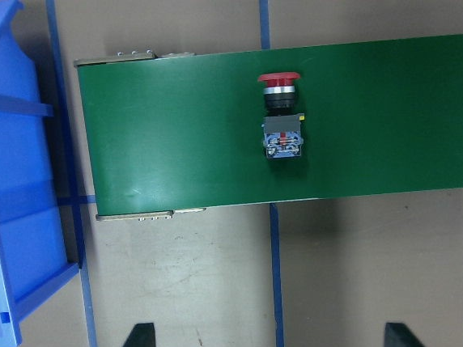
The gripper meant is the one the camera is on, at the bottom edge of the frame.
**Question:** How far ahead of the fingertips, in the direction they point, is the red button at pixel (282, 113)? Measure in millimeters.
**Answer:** In the pointing direction, the distance still to close between the jaws and the red button at pixel (282, 113) is 224 mm.

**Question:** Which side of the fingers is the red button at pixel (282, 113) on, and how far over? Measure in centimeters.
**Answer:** The side-to-side move that centers the gripper on the red button at pixel (282, 113) is 2 cm right.

